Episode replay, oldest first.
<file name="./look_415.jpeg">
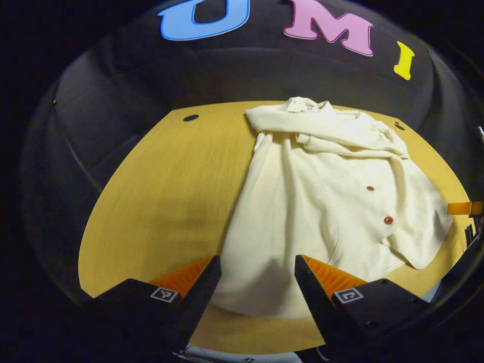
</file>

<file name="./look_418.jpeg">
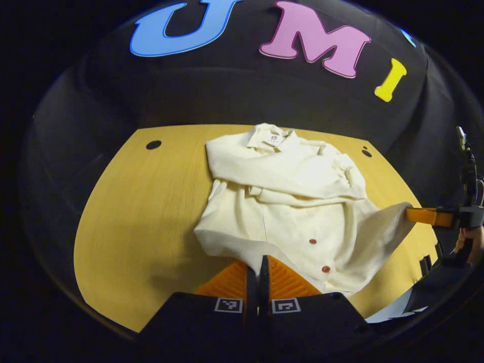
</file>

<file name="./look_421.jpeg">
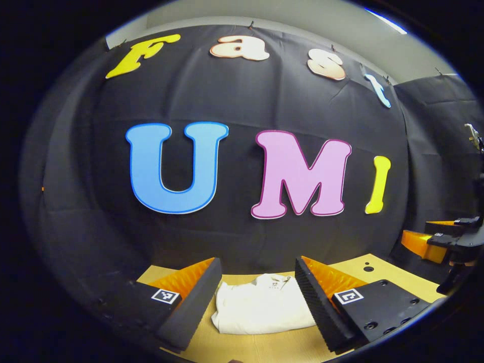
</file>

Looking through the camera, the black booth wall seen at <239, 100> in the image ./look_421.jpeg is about 473 mm away.
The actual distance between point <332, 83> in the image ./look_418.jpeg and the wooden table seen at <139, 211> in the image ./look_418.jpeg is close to 700 mm.
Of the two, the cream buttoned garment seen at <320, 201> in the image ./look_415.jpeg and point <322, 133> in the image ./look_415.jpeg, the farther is point <322, 133> in the image ./look_415.jpeg.
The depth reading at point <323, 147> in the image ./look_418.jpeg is 455 mm.
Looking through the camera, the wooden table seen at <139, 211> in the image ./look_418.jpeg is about 287 mm away.
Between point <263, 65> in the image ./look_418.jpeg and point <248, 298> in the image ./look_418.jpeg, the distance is 549 mm.
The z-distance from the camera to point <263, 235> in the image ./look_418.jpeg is 263 mm.
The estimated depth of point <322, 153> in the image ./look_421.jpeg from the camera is 498 mm.
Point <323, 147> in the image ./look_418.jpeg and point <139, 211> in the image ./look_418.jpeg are 540 mm apart.
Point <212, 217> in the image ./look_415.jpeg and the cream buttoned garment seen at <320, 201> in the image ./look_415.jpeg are 147 mm apart.
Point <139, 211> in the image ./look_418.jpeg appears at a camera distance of 290 mm.
